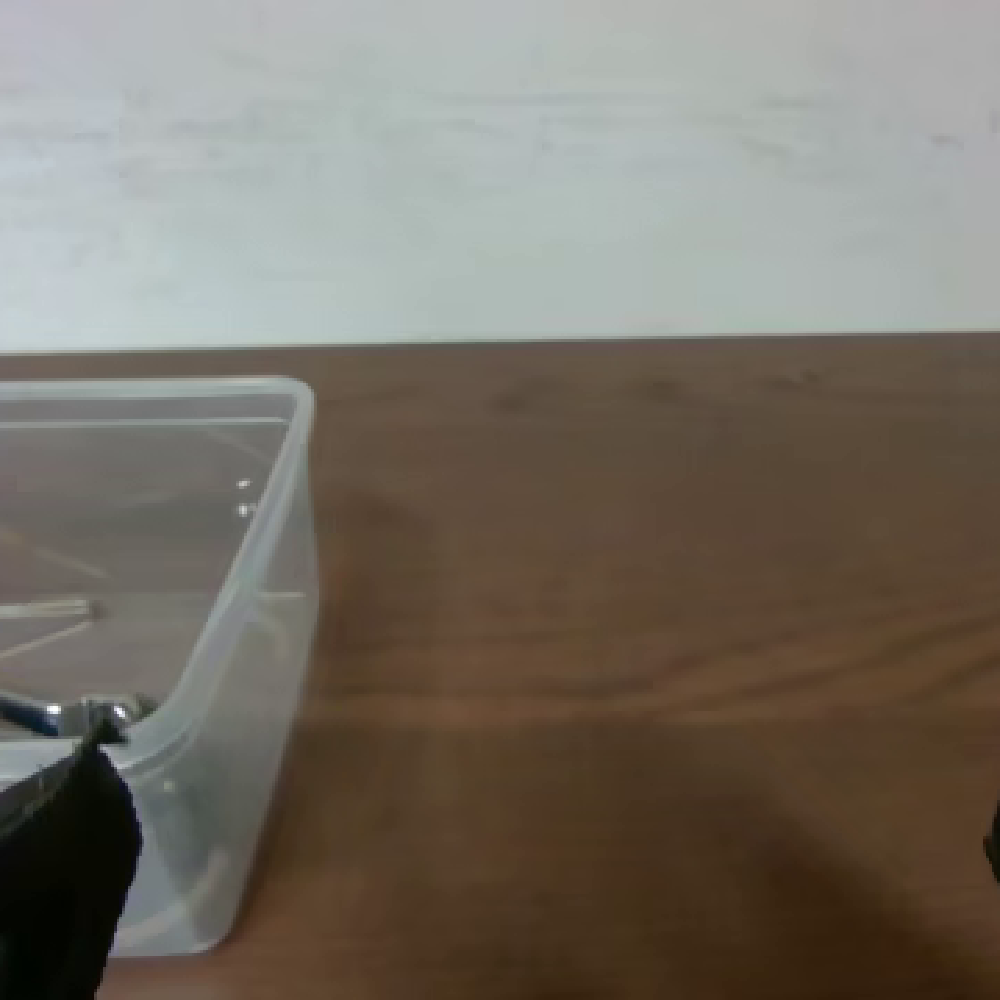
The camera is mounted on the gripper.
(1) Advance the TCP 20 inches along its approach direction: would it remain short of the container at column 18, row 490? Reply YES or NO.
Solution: NO
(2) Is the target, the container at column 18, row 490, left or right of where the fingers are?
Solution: left
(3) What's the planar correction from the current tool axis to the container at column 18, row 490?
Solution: left: 8.4 inches / down: 2.8 inches
